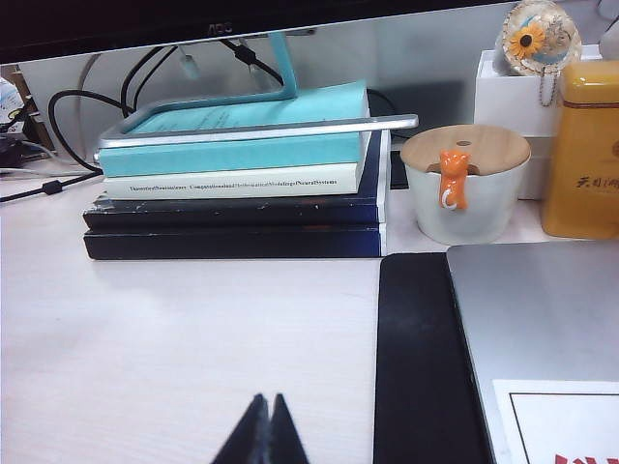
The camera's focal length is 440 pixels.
If a banner gradually covered the image from the bottom up, which of the laptop at 542,333 or the white cup at 469,189 would be hidden first?
Answer: the laptop
Within the frame, could more equal-width items be lined up side by side to the right of the white cup at 469,189 than to its left?
Answer: no
If the goal is to get the laptop at 542,333 farther from the photo's vertical midline, should I tap its left or right side?
Answer: left
If you counted objects on each side of the photo's vertical midline, which side's count, left or right, would include the white cup at 469,189?
Answer: right
